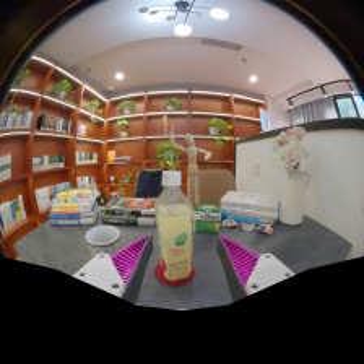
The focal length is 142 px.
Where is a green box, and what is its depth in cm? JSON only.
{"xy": [208, 215], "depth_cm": 41.7}
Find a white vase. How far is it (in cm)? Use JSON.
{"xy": [291, 179], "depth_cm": 39.9}
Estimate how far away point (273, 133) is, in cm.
68.8
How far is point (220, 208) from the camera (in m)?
0.44
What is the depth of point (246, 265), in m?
0.08
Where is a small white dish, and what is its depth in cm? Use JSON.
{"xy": [103, 236], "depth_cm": 25.9}
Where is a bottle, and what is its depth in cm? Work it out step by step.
Pixel: (176, 236)
Edge pixels: (158, 227), (192, 227)
Apparent size = 192 - 158 = 34 px
True size ~ 5.6 cm
Depth = focal length * true size / apparent size = 142 * 5.6 / 34 = 23.4 cm
